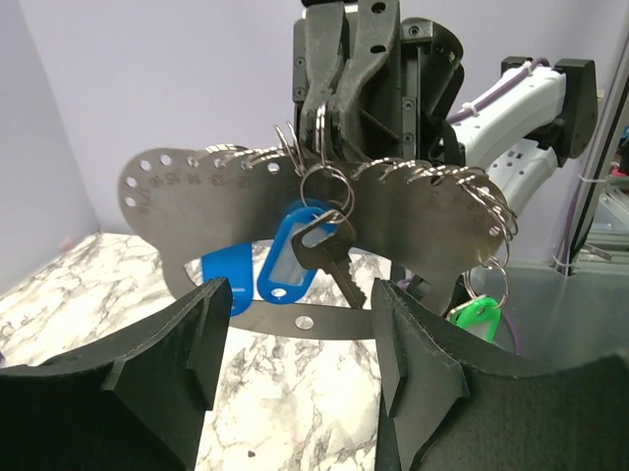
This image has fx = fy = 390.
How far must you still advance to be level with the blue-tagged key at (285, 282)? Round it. It's 0.01 meters.
